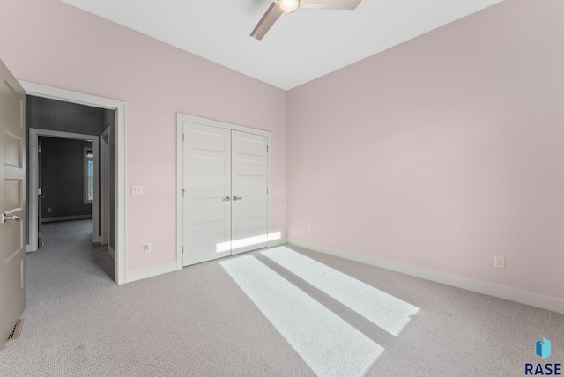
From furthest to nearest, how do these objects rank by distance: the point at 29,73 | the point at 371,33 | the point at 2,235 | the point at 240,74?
the point at 240,74 > the point at 371,33 > the point at 29,73 > the point at 2,235

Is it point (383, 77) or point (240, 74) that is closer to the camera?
point (383, 77)

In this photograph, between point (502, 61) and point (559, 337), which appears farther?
point (502, 61)

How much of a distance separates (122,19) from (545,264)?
510 centimetres

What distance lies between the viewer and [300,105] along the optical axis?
4387mm

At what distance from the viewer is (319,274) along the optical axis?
3.07m

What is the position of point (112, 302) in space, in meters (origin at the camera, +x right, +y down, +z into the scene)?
(-1.69, 1.14, 2.32)

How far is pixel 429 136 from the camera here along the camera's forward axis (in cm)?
287

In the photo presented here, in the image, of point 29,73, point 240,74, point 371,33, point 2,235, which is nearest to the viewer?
point 2,235

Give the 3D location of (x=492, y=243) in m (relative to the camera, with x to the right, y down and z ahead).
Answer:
(2.24, 0.59, 2.48)

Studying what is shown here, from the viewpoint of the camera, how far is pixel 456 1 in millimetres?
2373

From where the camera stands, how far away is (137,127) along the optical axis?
2.87m

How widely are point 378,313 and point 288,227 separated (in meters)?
2.69

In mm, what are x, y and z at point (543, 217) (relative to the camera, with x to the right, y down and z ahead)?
(2491, 273, 2211)

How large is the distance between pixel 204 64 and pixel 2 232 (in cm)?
294

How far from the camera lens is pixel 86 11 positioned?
2.52 meters

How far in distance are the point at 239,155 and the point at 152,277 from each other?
2.14m

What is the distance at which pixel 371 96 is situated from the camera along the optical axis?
3.40 m

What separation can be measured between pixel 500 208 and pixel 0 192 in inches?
171

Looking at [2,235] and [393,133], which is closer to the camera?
[2,235]

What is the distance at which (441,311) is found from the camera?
85.5 inches

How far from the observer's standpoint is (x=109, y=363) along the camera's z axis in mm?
1531

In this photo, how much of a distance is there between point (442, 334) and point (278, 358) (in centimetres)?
132
